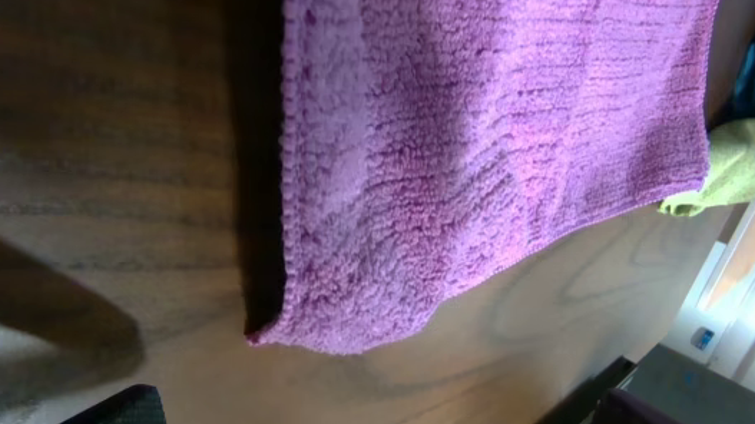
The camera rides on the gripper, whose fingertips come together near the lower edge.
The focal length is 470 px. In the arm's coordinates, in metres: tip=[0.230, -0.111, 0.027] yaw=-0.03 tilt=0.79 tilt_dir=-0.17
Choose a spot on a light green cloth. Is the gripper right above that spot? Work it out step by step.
Light green cloth: pixel (752, 146)
Spot straight below the gripper: (255, 313)
Offset right in the image ≈ 0.432 m
Offset up in the image ≈ -0.046 m (measured in the arm's xy plane; from this camera angle, the point appears above the landing spot)
Image right, in the arm's axes = (cos(yaw), sin(yaw)) = (cos(-0.03), sin(-0.03)) = (1.000, -0.030)
Image up, in the arm's axes = (-sin(yaw), cos(yaw)) = (0.030, 1.000)
Move = offset right × image right + offset up × image up = 0.432 × (1.000, -0.030) + (-0.046) × (0.030, 1.000) = (0.431, -0.059) m
Goal = tip + move = (0.230, -0.111) + (0.431, -0.059) = (0.661, -0.170) m
Length of the move = √(0.431² + (-0.059)²) = 0.435 m
Lined up (within 0.02 m)? 0.435 ≥ 0.02, so no
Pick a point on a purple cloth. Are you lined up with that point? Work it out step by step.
Purple cloth: pixel (494, 103)
Spot straight below the gripper: (255, 313)
Offset right in the image ≈ 0.084 m
Offset up in the image ≈ 0.042 m
Image right, in the arm's axes = (cos(yaw), sin(yaw)) = (cos(-0.03), sin(-0.03)) = (1.000, -0.030)
Image up, in the arm's axes = (-sin(yaw), cos(yaw)) = (0.030, 1.000)
Move = offset right × image right + offset up × image up = 0.084 × (1.000, -0.030) + 0.042 × (0.030, 1.000) = (0.085, 0.039) m
Goal = tip + move = (0.230, -0.111) + (0.085, 0.039) = (0.315, -0.072) m
Length of the move = √(0.085² + 0.039²) = 0.094 m
Lined up (within 0.02 m)? 0.094 ≥ 0.02, so no
